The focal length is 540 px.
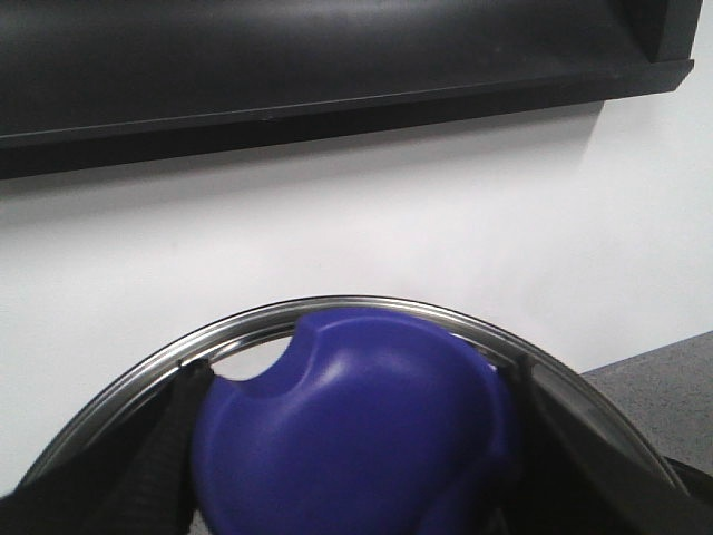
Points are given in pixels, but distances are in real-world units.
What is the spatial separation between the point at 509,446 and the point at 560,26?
14.88 inches

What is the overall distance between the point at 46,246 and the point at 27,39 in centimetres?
13.4

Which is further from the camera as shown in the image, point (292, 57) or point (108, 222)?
point (108, 222)

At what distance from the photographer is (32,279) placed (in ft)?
1.178

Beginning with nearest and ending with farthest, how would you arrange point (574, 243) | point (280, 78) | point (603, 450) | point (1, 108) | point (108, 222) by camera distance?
1. point (603, 450)
2. point (1, 108)
3. point (280, 78)
4. point (108, 222)
5. point (574, 243)

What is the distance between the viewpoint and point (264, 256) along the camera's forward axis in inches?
16.42

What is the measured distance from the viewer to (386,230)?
450 mm

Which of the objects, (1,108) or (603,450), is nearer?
(603,450)

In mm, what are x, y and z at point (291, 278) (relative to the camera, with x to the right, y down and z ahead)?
(-52, 28, 431)

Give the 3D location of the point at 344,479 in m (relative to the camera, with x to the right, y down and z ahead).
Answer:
(-0.002, 0.040, 0.093)

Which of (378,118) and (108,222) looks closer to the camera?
(378,118)

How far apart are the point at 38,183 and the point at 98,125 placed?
90 mm

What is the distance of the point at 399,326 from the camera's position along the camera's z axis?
0.107m

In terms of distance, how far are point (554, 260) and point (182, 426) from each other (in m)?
0.492

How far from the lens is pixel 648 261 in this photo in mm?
573

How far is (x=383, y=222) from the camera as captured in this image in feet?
1.467

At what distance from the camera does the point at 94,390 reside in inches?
15.71

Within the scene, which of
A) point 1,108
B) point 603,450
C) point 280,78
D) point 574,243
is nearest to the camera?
point 603,450

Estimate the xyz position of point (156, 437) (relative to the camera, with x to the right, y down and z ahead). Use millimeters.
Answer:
(-29, 28, 79)

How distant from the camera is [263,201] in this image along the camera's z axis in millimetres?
402

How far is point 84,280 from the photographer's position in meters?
0.371

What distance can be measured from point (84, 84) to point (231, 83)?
75 millimetres

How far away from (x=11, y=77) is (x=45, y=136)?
0.116ft
